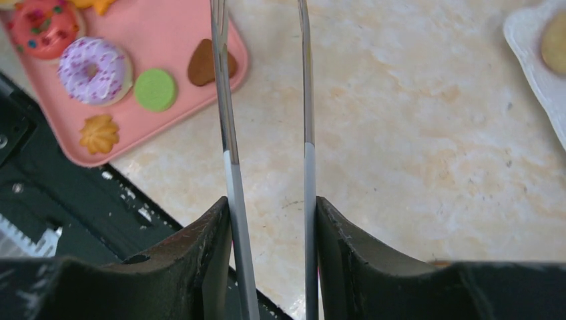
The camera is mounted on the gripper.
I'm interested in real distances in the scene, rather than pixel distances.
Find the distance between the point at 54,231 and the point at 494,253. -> Just about 0.457 meters.
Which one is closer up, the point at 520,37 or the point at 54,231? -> The point at 520,37, by the look of it.
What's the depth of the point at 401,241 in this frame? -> Estimated at 0.288 meters.
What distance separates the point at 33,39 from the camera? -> About 0.284 meters from the camera.
